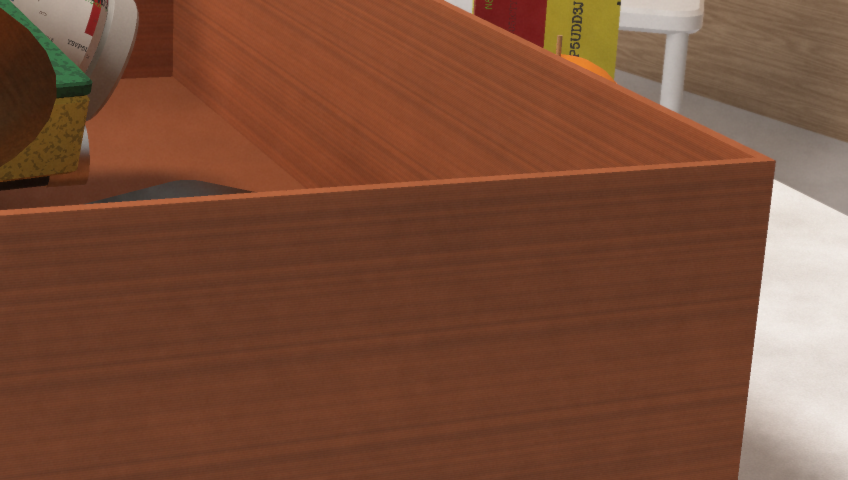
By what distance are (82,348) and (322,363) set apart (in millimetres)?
64

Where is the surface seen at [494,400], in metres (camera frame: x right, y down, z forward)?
(0.019, 0.044, 0.500)

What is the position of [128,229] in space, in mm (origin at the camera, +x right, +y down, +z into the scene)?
(-72, -3, 442)

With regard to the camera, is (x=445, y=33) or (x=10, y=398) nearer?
(x=10, y=398)

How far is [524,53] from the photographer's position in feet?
2.109

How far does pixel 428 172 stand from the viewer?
729 millimetres

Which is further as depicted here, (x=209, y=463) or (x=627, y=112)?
(x=627, y=112)

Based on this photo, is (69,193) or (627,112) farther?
(69,193)

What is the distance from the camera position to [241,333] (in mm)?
463

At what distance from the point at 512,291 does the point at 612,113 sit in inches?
4.61

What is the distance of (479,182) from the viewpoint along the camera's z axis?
47.7 centimetres

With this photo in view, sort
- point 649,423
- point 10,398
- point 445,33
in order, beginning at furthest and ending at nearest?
point 445,33, point 649,423, point 10,398

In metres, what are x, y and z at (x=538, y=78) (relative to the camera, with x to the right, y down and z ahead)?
(0.040, -0.056, 0.634)

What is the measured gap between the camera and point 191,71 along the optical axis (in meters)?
1.027

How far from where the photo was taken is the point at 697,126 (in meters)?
0.545

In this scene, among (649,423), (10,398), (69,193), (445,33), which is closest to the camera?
(10,398)

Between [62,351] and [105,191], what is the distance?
40.6 cm

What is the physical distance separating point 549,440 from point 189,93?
56.0cm

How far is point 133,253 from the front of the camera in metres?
0.445

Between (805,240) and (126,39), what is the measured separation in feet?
1.053

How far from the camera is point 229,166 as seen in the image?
893 mm

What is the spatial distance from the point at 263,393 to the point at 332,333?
0.024 metres

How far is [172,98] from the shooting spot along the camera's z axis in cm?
101.5
